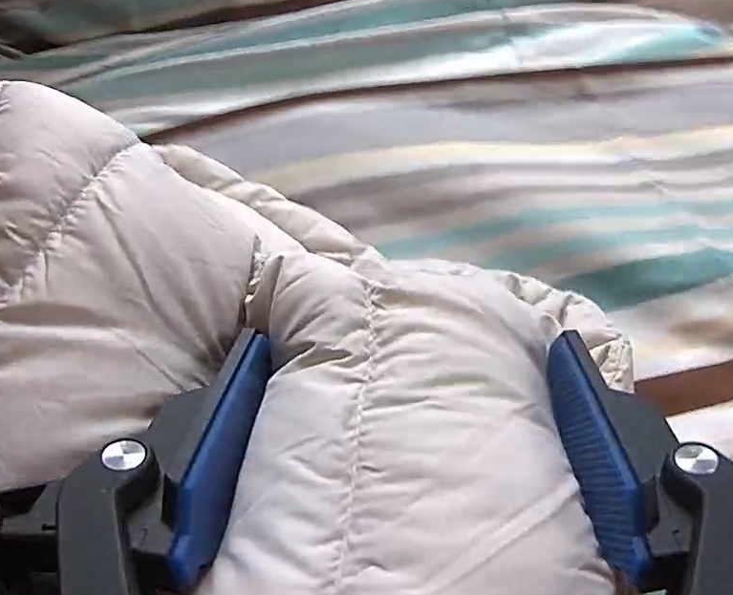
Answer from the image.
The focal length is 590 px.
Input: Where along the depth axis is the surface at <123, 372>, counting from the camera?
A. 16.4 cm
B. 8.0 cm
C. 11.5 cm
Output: C
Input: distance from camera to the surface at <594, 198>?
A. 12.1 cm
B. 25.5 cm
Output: B
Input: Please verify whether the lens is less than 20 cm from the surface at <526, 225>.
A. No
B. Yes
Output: A
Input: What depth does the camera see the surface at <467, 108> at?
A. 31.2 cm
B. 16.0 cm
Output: A
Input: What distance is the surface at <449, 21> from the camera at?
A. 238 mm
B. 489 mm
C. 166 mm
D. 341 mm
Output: B
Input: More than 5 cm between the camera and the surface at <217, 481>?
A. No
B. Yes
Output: B
